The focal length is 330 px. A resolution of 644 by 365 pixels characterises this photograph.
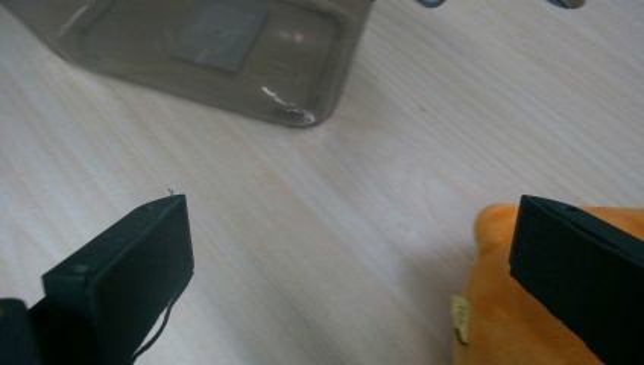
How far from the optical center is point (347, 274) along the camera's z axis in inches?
7.19

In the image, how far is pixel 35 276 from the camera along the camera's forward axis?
0.166m

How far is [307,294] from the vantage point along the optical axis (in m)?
0.176

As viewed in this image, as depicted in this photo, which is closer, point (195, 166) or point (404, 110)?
point (195, 166)

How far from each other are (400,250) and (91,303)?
0.531 ft

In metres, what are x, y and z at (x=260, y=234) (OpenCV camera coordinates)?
(-0.034, 0.030, 0.186)

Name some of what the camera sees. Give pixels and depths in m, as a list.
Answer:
- plush toy [492, 312]: 0.111 m
- box [205, 46]: 0.237 m

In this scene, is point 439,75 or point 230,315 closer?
point 230,315

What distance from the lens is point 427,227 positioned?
7.81 inches

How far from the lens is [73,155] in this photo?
0.193 metres

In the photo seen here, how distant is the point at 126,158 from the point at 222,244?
0.261ft

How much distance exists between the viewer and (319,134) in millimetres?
217

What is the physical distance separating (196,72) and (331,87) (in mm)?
94

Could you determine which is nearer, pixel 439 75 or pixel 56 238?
pixel 56 238

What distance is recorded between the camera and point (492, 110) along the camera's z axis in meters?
0.241

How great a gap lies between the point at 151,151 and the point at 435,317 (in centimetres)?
19.0

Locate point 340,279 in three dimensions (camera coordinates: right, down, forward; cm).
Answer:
(1.1, 5.3, 18.1)

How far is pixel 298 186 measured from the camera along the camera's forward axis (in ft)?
0.658
